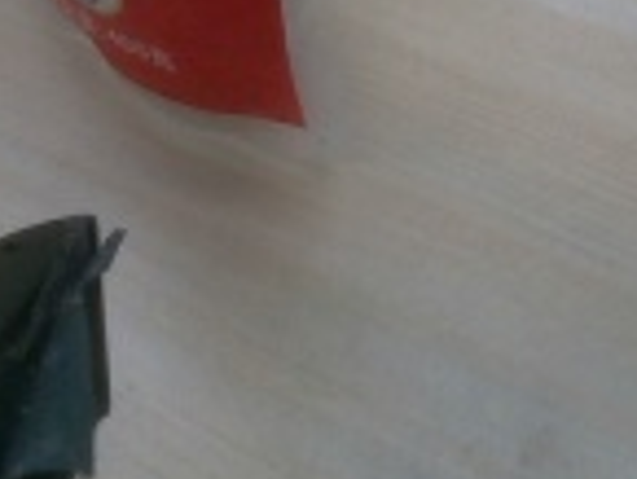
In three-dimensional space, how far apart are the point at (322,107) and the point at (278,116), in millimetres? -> 20 mm
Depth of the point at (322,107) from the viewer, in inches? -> 7.1 in
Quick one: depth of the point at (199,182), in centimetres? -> 17.3 cm
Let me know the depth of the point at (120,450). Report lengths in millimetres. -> 149 mm
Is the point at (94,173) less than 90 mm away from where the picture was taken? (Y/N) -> N
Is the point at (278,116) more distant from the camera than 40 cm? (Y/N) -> N
